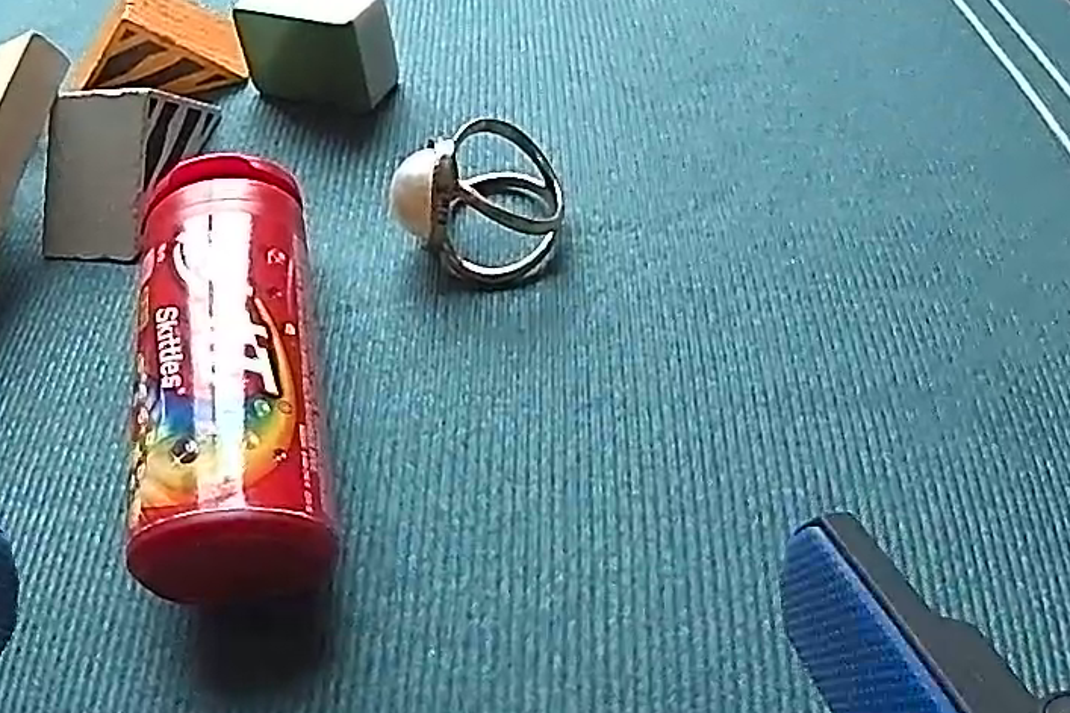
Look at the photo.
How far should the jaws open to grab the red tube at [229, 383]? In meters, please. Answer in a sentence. That'd be about 0.032 m.
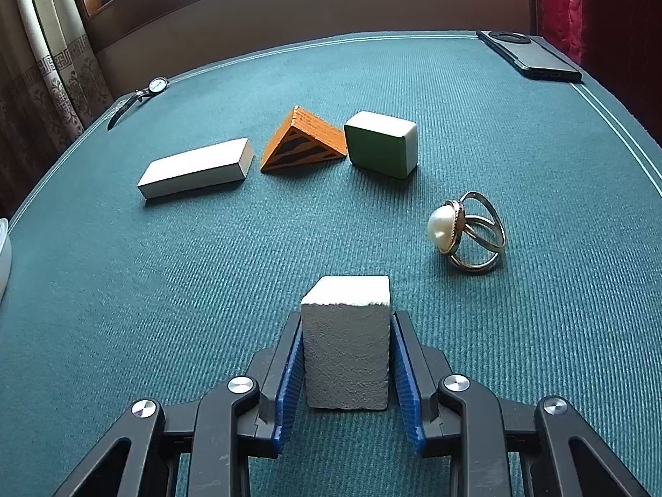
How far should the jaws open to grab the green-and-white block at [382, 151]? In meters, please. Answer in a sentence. That'd be about 0.044 m.
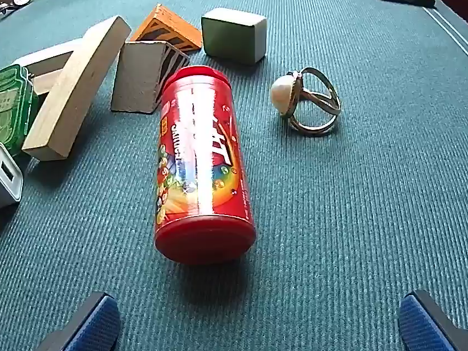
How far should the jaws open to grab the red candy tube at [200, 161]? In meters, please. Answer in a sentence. That'd be about 0.031 m.
